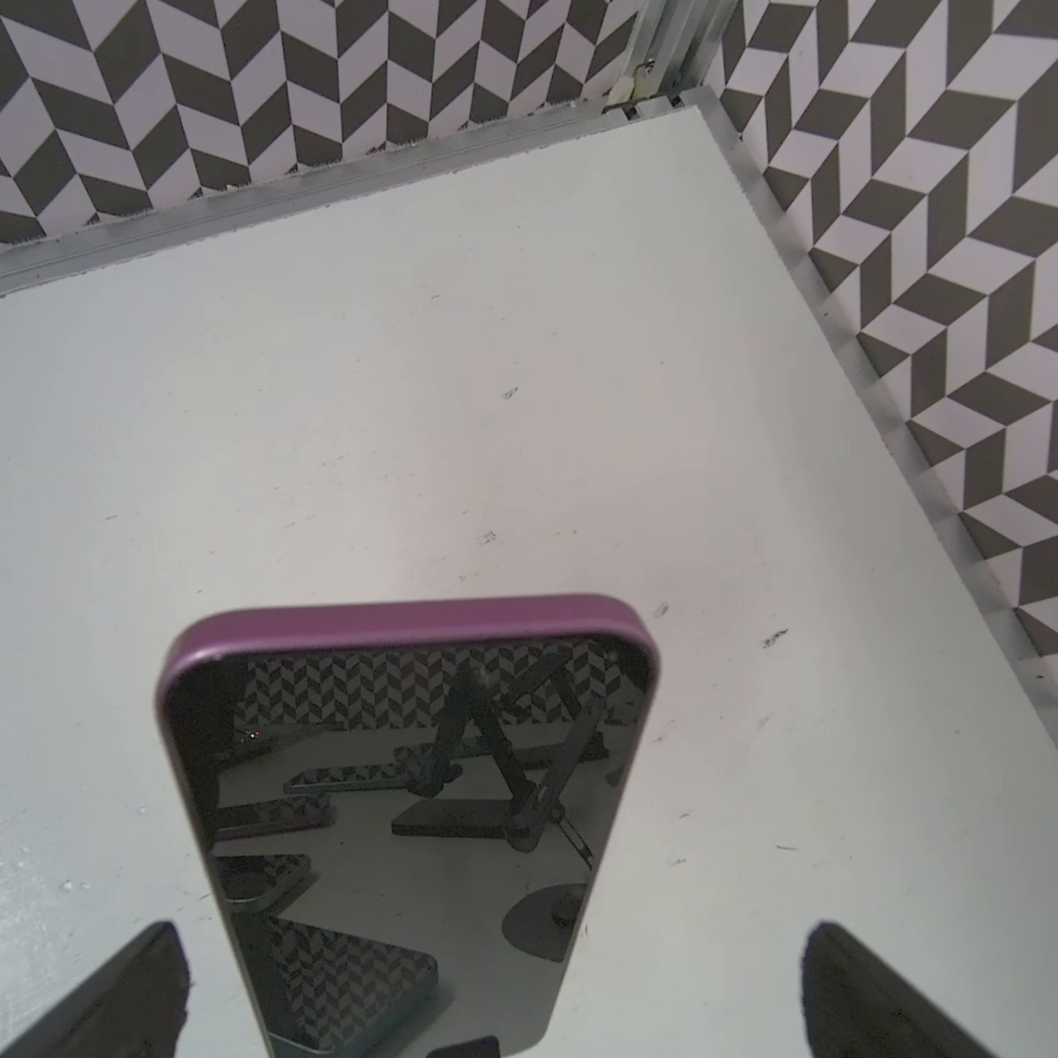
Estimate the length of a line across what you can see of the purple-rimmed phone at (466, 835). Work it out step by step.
True size ≈ 7.0 cm
Edges: (203, 847), (608, 829)
Size in the image = √((608 - 203)² + (847 - 829)²) = 405 px
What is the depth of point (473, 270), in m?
0.290
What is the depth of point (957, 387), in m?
0.297
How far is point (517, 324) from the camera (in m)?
0.288
